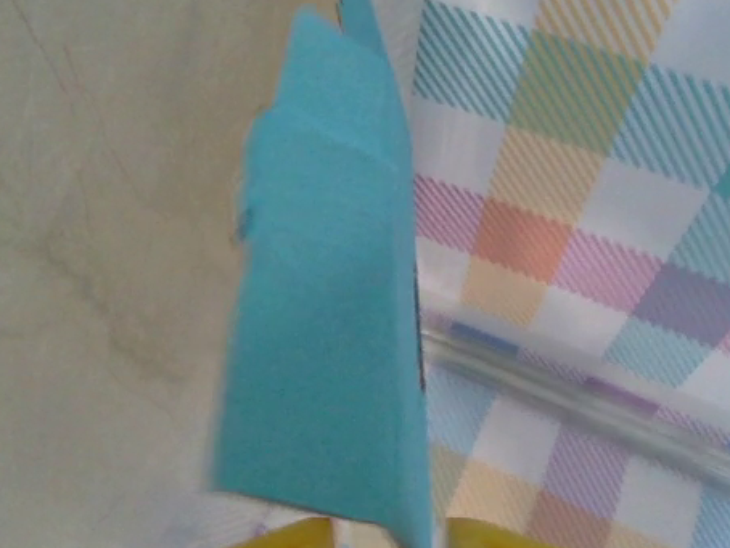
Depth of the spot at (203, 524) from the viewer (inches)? That's 17.9 in.
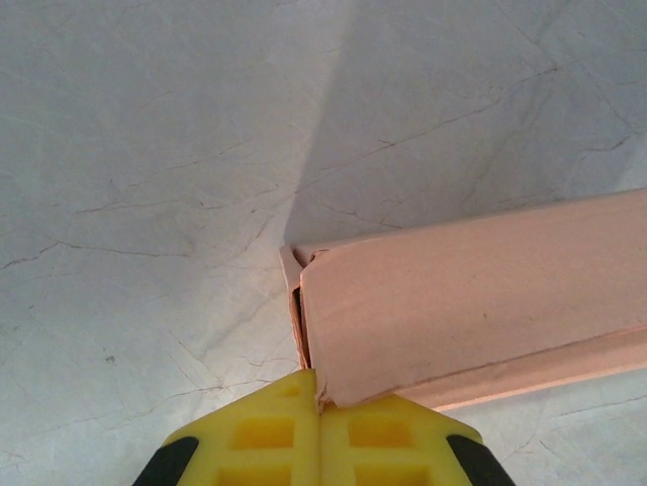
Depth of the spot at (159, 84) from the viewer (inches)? That's 7.3 in.
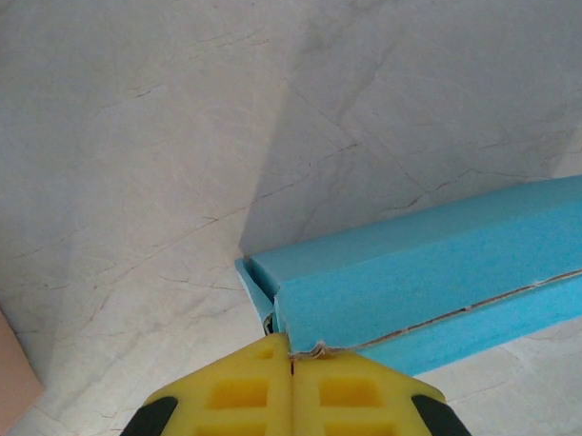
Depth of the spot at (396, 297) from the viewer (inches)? That's 3.7 in.
